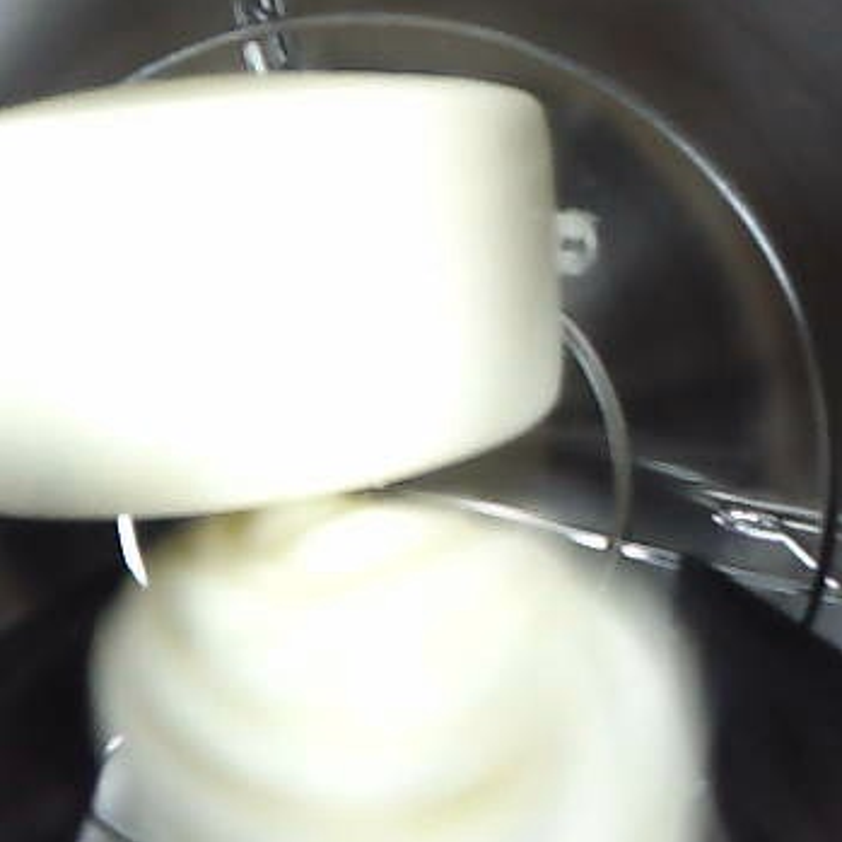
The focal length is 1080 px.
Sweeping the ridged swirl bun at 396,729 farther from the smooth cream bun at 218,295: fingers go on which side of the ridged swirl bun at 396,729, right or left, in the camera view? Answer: left
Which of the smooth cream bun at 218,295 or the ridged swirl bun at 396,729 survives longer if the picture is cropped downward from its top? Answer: the ridged swirl bun
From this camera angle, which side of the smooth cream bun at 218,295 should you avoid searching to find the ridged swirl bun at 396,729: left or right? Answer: left
